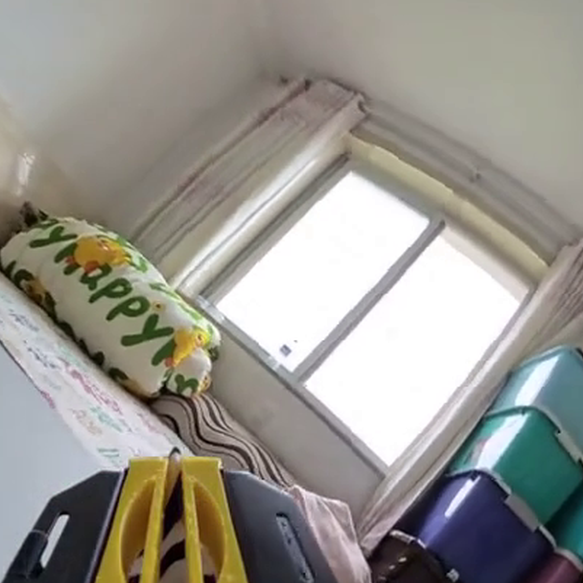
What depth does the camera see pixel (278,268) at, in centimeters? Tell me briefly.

In this image, the depth of pixel (278,268) is roughly 257.4 centimeters.

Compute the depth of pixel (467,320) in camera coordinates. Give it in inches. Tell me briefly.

Relative to the camera, pixel (467,320) sits at a depth of 92.2 inches.

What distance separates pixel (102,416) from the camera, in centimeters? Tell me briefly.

From the viewpoint of this photo, pixel (102,416) is 82.9 centimeters away.

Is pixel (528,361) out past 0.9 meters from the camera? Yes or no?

yes

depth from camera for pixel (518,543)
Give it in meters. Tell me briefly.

Looking through the camera, pixel (518,543) is about 1.128 meters away.

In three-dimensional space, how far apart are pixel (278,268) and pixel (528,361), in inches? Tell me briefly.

The straight-line distance between pixel (278,268) and pixel (528,361) is 57.9 inches.

